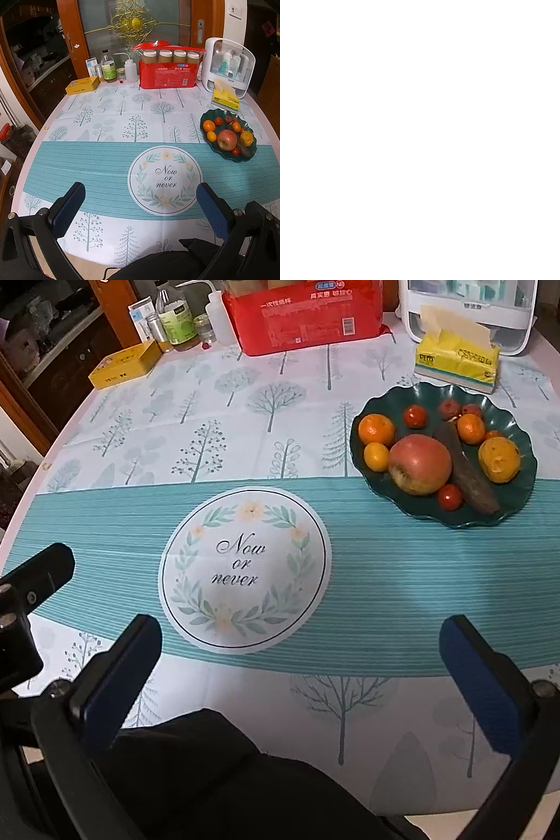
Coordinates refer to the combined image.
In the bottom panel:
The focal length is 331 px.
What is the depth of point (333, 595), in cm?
31.9
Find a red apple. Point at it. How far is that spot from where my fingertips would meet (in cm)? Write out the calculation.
Where the fingertips would meet: at (303, 611), depth ≈ 12.9 cm
Red apple: at (419, 463), depth ≈ 31.3 cm
Forward = object depth − fingertip depth = 31.3 − 12.9 = 18.4 cm
Right of the fingertips ≈ 11.8 cm
Down from the fingertips ≈ -9.3 cm
Distance = √(forward² + right² + down²) = √(18.4² + 11.8² + (-9.3)²) = 23.8 cm
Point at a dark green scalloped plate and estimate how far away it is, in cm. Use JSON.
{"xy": [524, 484], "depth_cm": 32.1}
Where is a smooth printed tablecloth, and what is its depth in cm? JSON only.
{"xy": [407, 575], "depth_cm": 31.6}
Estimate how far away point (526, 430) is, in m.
0.386
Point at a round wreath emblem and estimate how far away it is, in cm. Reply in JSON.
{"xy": [244, 567], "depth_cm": 35.4}
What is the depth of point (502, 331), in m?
0.453
